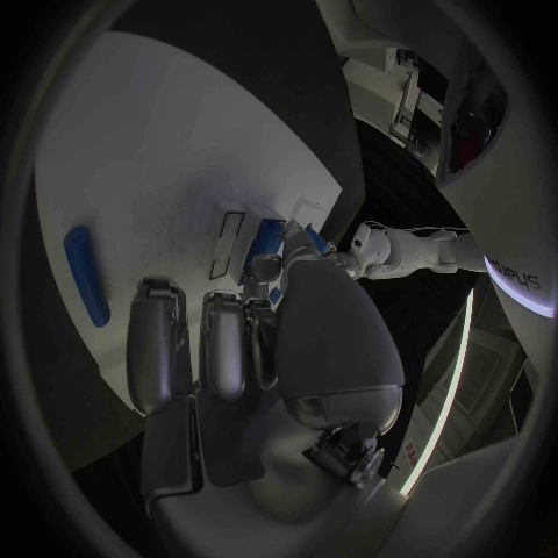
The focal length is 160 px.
Question: For this image, is the camera closer to the point at (201,212) or not, when compared with the point at (391,236)? Write 1 for yes and 0 for no.
Answer: 1

Question: For this image, is the camera closer to the point at (290,213) or not, when compared with the point at (212,262)? Write 1 for yes and 0 for no.
Answer: 0

Question: For this image, is the camera closer to the point at (347,214) or not, when compared with the point at (386,197)? Write 1 for yes and 0 for no.
Answer: 1

Question: What's the distance to the point at (308,217) from the camera position? Answer in mm. Roughly is fine. Number only.
Answer: 230

Question: how far the point at (391,236) from the point at (386,197)
Answer in mm. Roughly is fine. Number only.
Answer: 1002

